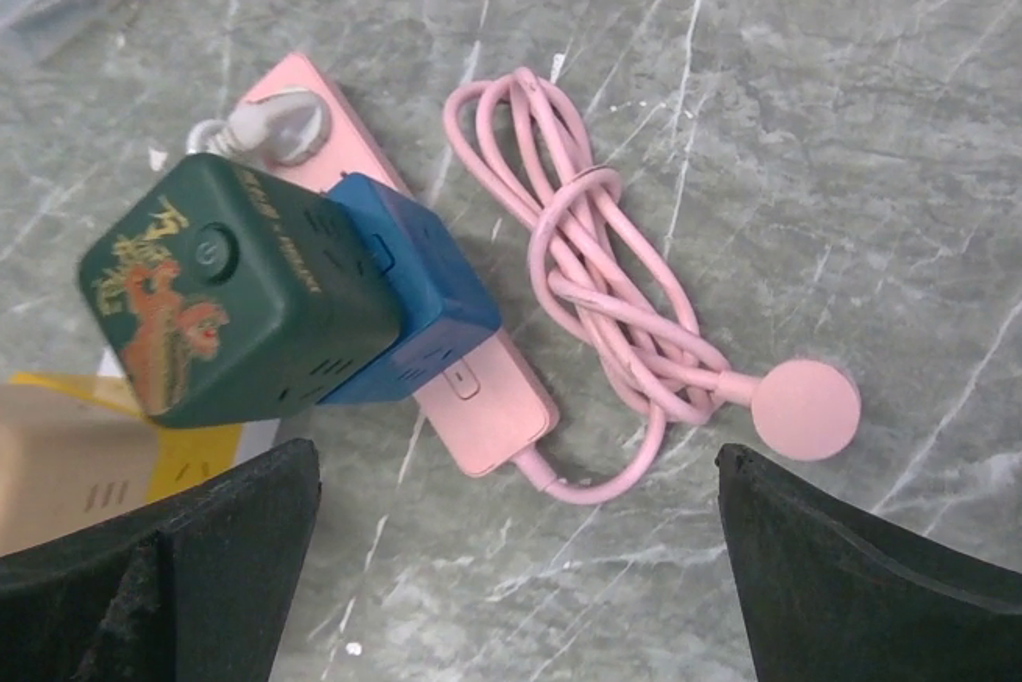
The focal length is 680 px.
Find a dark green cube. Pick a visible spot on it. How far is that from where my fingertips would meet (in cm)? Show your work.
Where the fingertips would meet: pixel (514, 456), depth ≈ 14.9 cm
Dark green cube: pixel (233, 284), depth ≈ 16.6 cm
Forward = object depth - fingertip depth = 16.6 - 14.9 = 1.7 cm
Right of the fingertips ≈ -7.0 cm
Down from the fingertips ≈ -4.0 cm
Straight-line distance = √(forward² + right² + down²) = √(1.7² + (-7.0)² + (-4.0)²) = 8.2 cm
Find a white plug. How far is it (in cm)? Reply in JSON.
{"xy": [273, 128], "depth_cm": 27.8}
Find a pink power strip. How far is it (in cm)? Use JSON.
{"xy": [489, 409], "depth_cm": 27.3}
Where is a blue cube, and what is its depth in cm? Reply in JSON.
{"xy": [448, 308], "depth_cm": 21.6}
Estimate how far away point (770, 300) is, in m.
0.29
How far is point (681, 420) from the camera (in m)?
0.26
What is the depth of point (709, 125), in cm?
29.6
